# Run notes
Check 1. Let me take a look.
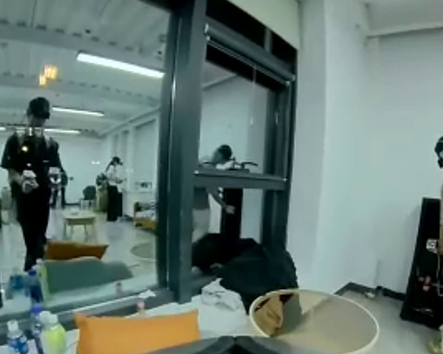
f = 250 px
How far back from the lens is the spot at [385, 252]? Approximately 2.09 m.
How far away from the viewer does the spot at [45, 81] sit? Approximately 3.65 m.
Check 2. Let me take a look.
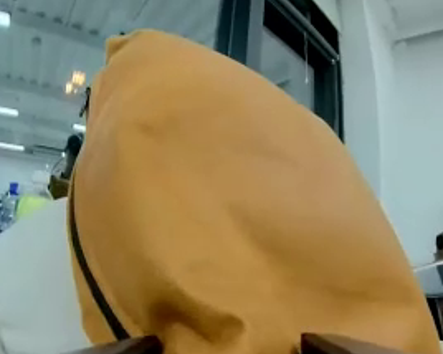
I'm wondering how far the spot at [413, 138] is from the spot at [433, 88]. About 0.58 m, straight-line.
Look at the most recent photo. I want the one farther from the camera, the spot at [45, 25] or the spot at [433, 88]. It would be the spot at [45, 25].
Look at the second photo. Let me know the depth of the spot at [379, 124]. 1.42 m or so.
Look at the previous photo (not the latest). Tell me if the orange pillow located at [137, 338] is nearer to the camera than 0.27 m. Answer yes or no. No.
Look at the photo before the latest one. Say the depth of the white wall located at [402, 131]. That's 2.09 m.
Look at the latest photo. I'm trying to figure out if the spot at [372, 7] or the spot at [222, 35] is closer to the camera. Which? The spot at [222, 35] is nearer the lens.
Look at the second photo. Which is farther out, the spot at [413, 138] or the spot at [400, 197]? The spot at [413, 138] lies farther out.
